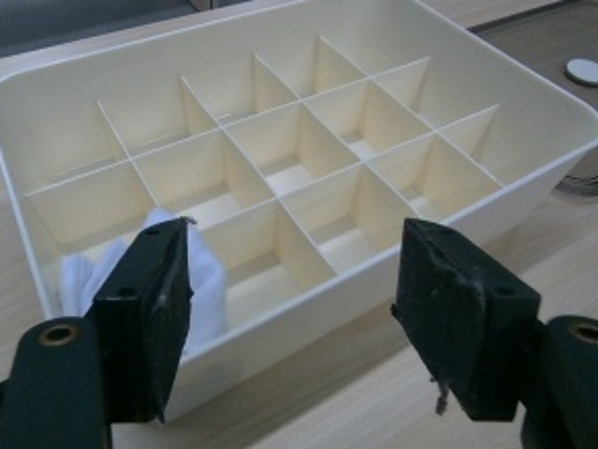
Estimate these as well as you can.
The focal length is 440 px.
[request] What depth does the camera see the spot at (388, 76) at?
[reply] 31.7 cm from the camera.
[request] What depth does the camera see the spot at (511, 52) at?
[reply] 44.5 cm from the camera.
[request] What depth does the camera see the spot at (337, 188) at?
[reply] 26.0 cm from the camera.
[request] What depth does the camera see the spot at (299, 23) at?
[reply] 32.3 cm from the camera.
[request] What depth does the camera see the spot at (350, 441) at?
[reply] 20.9 cm from the camera.
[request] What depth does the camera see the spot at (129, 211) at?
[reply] 26.5 cm from the camera.
